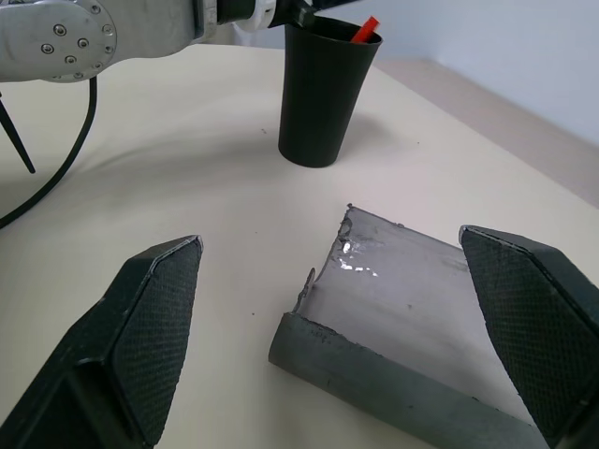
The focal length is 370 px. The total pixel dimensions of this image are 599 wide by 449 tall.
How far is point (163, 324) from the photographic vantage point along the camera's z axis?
7.5 cm

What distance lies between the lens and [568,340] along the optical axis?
0.205 feet

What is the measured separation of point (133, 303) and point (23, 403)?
2.0 centimetres

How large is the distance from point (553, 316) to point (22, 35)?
0.795 ft

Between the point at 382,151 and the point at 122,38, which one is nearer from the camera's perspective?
the point at 122,38

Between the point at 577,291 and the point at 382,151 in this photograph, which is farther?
the point at 382,151

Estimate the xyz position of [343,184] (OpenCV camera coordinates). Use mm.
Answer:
(42, -35, 325)

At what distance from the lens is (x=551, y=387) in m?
0.066

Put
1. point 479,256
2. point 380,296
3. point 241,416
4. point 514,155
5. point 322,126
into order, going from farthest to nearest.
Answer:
point 514,155 → point 322,126 → point 380,296 → point 241,416 → point 479,256

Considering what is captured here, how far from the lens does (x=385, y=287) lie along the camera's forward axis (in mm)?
228

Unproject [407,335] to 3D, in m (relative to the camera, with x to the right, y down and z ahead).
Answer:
(0.062, 0.061, 0.203)

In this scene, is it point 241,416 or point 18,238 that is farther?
point 18,238

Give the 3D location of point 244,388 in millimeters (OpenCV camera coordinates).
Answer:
(-23, 77, 173)

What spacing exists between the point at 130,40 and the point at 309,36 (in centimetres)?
11.6

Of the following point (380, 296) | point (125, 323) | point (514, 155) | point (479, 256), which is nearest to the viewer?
point (125, 323)

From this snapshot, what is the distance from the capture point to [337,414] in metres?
0.169

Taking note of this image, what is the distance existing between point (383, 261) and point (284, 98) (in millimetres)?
163

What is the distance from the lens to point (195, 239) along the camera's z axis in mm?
99

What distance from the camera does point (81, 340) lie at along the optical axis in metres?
0.058

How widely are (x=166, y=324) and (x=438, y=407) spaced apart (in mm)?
132

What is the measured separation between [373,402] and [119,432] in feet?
0.435

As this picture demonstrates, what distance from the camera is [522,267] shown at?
0.075 m

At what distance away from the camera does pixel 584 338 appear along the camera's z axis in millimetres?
60
